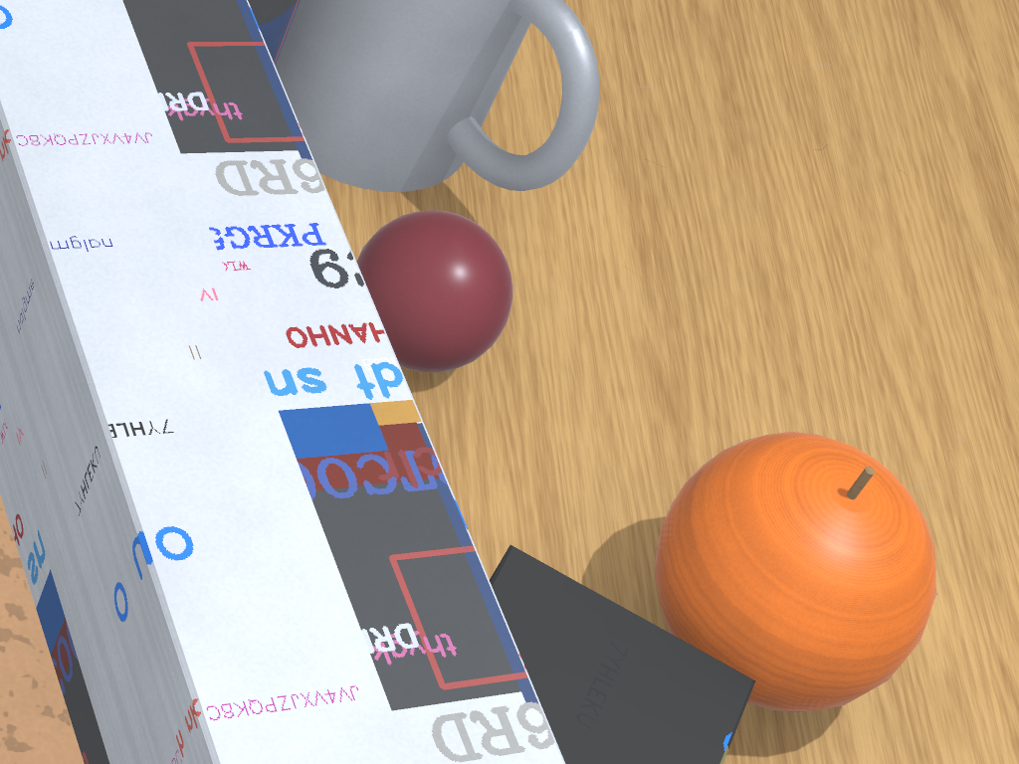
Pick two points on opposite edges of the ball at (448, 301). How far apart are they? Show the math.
True size ≈ 4.1 cm
Endpoints: (411, 213), (473, 360)
Size in the image = √((473 − 411)² + (360 − 213)²) = 160 px
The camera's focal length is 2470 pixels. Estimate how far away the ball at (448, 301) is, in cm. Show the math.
Distance = focal length × true size ÷ size in the image = 2470 × 4.1 ÷ 160 = 63.3 cm
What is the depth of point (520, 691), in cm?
40.2
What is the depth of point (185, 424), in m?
0.41
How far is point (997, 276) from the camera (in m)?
0.77
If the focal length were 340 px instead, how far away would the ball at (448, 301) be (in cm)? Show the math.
Distance = focal length × true size ÷ size in the image = 340 × 4.1 ÷ 160 = 8.7 cm
